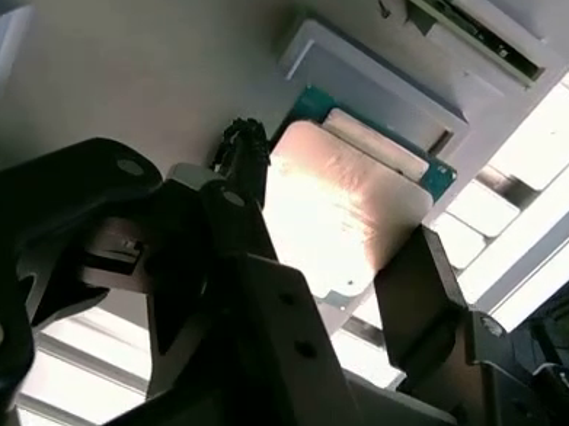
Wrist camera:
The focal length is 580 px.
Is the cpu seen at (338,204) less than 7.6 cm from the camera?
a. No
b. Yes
a
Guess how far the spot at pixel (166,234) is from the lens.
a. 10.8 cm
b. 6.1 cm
a
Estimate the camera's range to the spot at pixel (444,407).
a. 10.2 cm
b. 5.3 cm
a
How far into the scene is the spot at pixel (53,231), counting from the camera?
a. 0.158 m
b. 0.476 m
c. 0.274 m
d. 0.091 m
d
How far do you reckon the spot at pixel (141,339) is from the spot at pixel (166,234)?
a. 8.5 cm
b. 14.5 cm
b
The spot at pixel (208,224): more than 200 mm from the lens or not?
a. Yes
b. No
b
